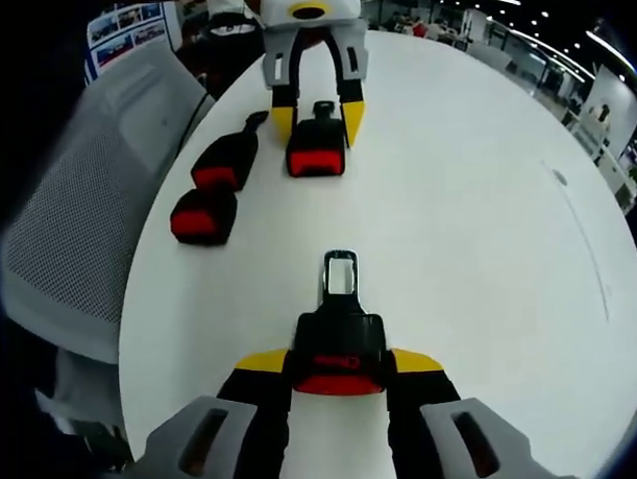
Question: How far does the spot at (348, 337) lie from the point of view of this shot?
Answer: 11.0 centimeters

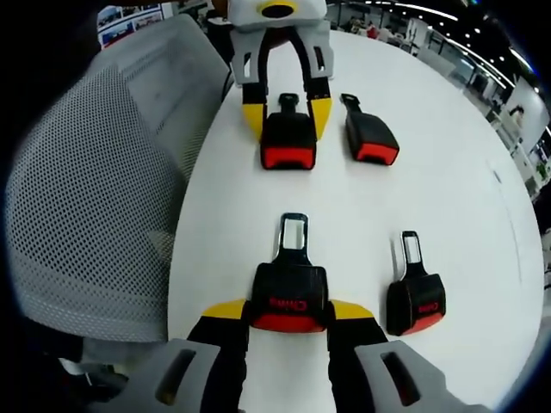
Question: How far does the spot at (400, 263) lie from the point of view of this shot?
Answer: 14.4 centimeters

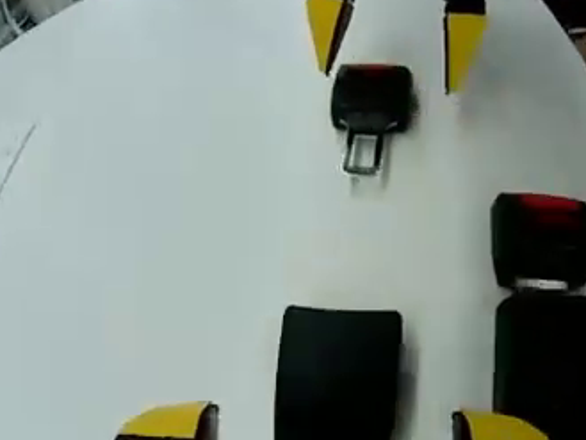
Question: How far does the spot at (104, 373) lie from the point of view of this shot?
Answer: 20.0 centimeters

